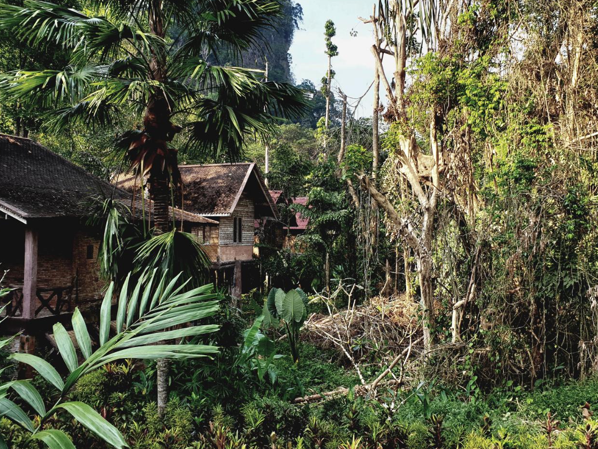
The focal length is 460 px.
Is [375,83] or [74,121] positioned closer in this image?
[74,121]

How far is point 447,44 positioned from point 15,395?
10.8 meters

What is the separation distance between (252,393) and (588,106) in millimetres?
8914

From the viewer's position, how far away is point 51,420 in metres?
4.74

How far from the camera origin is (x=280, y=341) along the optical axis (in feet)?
35.7

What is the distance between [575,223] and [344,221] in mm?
10499

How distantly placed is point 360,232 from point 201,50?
400 inches

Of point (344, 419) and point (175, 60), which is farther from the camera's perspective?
point (175, 60)

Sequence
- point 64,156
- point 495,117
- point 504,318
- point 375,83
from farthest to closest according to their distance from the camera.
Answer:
point 64,156 > point 375,83 > point 495,117 > point 504,318

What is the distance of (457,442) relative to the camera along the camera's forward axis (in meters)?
4.54

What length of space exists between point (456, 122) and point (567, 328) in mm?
4576

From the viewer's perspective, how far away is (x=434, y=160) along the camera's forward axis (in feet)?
33.6

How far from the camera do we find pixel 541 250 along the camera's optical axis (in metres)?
7.42

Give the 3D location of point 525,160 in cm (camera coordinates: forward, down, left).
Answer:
(774, -106, -368)

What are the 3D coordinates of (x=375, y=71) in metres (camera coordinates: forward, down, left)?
(11.38, -3.81, -1.88)

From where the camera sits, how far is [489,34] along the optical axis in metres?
10.3

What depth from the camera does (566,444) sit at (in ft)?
13.8

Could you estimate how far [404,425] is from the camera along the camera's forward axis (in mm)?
4799

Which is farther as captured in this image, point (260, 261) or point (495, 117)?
point (260, 261)

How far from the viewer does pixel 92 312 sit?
12149 millimetres

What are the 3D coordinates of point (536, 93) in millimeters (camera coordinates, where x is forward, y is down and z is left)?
(9602, -2682, -4812)

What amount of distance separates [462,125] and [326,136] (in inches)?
457

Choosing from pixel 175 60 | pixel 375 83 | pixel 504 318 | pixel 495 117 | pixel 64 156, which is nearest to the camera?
pixel 175 60
